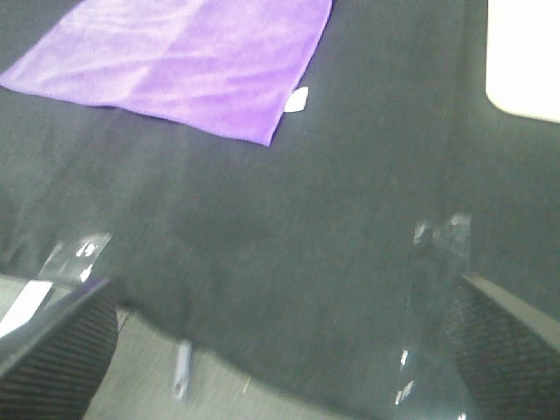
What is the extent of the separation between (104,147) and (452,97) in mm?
354

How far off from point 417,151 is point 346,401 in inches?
9.09

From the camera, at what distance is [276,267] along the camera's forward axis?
35.4cm

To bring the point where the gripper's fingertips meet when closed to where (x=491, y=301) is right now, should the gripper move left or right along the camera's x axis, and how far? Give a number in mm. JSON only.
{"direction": "right", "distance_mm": 47}

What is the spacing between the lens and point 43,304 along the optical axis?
34.4 cm

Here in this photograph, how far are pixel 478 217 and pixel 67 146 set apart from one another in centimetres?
38.6

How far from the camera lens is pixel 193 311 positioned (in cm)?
33.6

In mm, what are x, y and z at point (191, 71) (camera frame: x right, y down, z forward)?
(-100, -139, 494)

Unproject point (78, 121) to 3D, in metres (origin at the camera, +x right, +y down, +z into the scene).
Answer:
(-0.207, -0.076, 0.453)

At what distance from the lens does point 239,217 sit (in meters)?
0.38

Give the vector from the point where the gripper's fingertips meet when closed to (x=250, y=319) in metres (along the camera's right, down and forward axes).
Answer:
(-0.022, 0.063, 0.210)

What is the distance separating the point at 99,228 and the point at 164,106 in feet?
0.50

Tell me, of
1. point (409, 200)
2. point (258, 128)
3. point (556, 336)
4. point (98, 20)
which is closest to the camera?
point (556, 336)

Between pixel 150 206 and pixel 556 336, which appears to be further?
pixel 150 206

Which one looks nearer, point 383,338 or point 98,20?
point 383,338

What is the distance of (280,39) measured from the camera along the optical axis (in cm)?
52.2

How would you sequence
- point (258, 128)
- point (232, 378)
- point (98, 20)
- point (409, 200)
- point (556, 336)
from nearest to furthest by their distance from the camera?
point (556, 336)
point (232, 378)
point (409, 200)
point (258, 128)
point (98, 20)

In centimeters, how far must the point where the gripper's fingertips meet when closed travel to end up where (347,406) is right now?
21.3

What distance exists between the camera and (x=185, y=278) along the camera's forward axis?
0.35 m

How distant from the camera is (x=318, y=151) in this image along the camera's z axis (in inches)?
16.57

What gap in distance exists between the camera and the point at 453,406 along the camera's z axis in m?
0.29

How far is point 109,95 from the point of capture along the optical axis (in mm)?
473

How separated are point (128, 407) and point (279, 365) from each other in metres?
0.11

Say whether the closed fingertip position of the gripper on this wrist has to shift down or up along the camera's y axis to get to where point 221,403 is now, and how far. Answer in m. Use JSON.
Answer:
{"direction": "down", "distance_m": 0.112}

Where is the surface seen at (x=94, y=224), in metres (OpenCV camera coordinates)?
(-0.162, 0.026, 0.382)

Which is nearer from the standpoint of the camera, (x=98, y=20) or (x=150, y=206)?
(x=150, y=206)

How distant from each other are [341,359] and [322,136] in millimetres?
211
